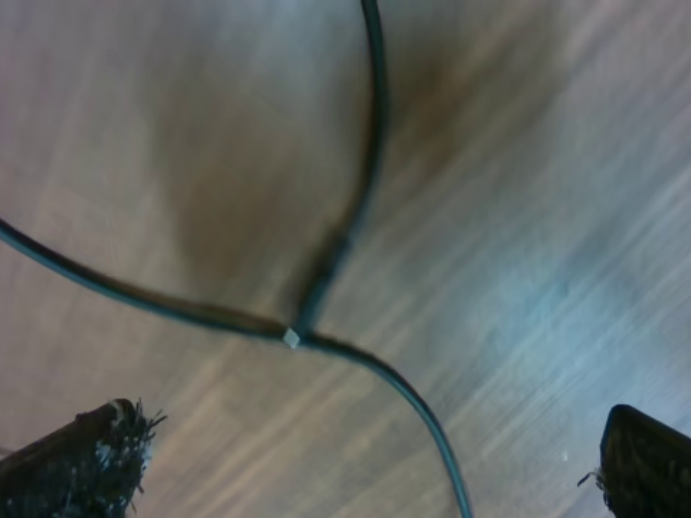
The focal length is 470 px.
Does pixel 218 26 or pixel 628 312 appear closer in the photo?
pixel 218 26

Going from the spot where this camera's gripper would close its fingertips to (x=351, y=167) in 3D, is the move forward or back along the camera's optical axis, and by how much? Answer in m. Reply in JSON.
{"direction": "forward", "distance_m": 0.045}

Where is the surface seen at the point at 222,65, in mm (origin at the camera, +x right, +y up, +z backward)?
(-33, 53, -130)

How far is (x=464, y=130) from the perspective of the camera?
0.435ft

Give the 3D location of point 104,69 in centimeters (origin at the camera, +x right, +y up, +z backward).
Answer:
(-6.6, 5.2, -13.3)

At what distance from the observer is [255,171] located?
0.142 meters

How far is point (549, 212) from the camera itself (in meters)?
0.141

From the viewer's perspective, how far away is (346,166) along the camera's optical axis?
0.139 meters

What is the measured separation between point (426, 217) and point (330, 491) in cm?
12.9

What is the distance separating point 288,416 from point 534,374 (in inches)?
3.72

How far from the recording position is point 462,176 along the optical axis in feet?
0.453

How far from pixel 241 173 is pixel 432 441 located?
0.412 feet

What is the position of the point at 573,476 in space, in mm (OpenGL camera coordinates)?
(96, -92, -189)

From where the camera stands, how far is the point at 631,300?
152mm

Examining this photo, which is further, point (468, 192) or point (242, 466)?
point (242, 466)

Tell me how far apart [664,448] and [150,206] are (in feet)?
0.473

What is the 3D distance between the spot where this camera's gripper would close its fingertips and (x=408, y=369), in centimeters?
7.7

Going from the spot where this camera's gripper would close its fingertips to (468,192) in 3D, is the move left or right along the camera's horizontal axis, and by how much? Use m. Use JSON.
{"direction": "right", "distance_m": 0.031}

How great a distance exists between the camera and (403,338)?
164 mm

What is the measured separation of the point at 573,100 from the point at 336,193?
73 mm

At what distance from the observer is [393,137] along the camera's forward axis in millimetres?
135

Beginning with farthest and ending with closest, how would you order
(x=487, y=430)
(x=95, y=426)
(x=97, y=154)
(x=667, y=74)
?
(x=487, y=430)
(x=97, y=154)
(x=667, y=74)
(x=95, y=426)

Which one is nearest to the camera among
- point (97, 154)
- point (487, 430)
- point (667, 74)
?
point (667, 74)

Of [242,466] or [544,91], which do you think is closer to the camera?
[544,91]

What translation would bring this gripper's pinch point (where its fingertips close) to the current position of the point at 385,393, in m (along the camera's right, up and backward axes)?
(0.008, -0.016, -0.080)

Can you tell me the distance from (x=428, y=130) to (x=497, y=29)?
0.104ft

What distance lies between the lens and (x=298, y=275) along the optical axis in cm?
15.6
